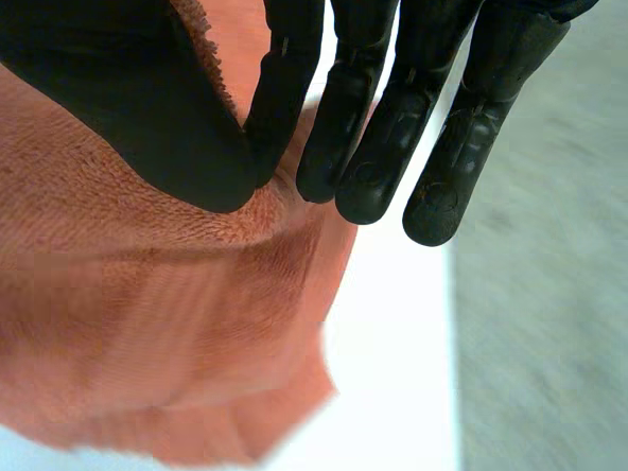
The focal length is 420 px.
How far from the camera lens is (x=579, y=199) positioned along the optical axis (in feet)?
1.658

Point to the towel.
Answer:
[126, 320]

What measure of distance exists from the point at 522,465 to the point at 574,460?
0.198ft

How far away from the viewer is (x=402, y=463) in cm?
51.9

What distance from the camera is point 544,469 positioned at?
0.516 m

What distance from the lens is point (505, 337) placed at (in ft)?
1.804

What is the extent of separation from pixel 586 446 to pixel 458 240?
28.2 centimetres

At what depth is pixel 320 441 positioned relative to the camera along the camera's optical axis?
1.437ft

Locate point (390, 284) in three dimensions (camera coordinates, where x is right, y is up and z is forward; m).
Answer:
(0.090, -0.058, 0.495)

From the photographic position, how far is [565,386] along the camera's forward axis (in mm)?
506

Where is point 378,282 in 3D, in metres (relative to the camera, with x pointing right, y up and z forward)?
(0.073, -0.054, 0.480)

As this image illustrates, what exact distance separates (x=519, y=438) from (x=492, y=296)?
7.10 inches

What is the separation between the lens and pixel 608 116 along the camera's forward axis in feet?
1.611

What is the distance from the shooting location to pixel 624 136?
1.578ft

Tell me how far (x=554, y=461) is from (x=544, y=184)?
33.9 cm
